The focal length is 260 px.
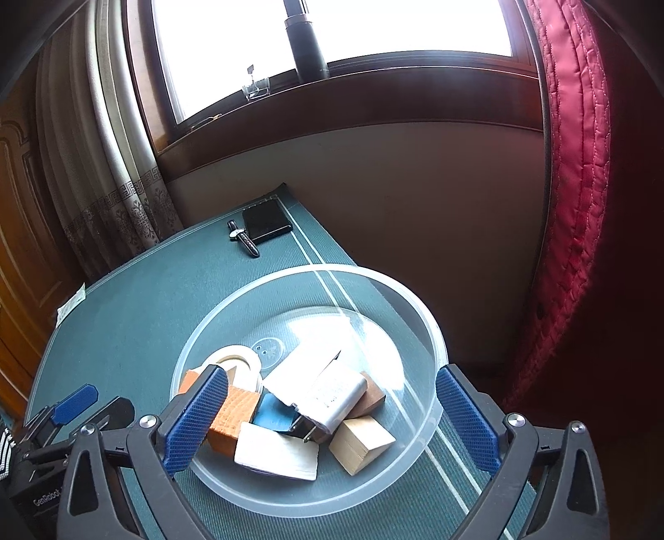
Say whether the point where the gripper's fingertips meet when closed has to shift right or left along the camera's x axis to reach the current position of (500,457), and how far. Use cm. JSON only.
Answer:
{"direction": "right", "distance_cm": 5.0}

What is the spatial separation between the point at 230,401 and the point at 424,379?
0.479 feet

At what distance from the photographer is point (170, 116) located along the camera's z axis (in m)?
0.573

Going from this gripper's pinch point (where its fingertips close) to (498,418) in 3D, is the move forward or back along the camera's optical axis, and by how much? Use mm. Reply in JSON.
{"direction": "back", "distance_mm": 64}

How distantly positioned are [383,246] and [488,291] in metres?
0.299

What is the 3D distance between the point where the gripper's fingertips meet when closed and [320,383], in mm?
42

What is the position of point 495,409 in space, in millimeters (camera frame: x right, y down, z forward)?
(57, 41, 70)

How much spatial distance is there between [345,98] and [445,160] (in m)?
0.230

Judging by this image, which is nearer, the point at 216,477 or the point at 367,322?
the point at 216,477

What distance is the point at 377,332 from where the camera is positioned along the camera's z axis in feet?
0.753

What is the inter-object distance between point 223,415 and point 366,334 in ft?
0.461

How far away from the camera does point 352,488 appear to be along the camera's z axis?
113 mm

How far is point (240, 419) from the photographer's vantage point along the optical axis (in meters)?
0.149

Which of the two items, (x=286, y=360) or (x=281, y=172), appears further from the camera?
(x=281, y=172)

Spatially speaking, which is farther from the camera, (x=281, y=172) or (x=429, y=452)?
(x=281, y=172)

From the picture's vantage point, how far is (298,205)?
482mm

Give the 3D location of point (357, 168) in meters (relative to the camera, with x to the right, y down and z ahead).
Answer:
(0.050, -0.260, 0.493)

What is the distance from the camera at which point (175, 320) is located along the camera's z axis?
0.301 meters

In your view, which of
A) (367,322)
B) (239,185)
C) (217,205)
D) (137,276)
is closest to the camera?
(367,322)

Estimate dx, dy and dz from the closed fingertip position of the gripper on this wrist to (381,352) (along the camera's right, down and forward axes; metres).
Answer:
(0.040, 0.015, 0.084)

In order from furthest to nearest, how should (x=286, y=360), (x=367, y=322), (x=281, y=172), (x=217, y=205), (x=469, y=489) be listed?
(x=217, y=205), (x=281, y=172), (x=367, y=322), (x=286, y=360), (x=469, y=489)

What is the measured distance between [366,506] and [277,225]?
402 millimetres

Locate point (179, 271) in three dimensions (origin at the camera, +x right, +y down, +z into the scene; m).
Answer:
(-0.275, -0.037, 0.398)

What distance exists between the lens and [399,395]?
7.08 inches

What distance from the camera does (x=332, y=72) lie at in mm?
399

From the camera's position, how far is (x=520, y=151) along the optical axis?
13.31 inches

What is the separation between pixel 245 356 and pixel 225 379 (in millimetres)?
103
